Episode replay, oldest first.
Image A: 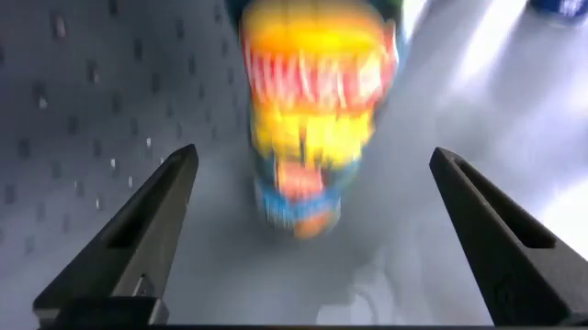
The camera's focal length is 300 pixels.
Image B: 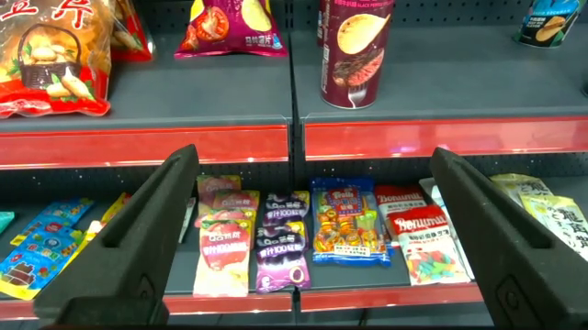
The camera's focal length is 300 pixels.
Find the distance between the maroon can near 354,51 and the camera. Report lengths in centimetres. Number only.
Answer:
29.7
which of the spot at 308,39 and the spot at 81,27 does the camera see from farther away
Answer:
spot at 308,39
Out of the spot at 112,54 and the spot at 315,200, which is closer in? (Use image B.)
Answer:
spot at 112,54
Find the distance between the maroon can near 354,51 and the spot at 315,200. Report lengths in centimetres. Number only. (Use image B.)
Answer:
44.5
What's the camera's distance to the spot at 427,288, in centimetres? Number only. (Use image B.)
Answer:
61.4
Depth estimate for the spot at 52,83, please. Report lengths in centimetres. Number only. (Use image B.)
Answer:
33.8
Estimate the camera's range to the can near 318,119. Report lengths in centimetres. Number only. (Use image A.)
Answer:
10.5
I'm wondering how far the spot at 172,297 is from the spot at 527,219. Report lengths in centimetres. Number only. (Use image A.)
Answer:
20.9
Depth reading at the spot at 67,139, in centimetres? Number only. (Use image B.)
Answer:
33.3
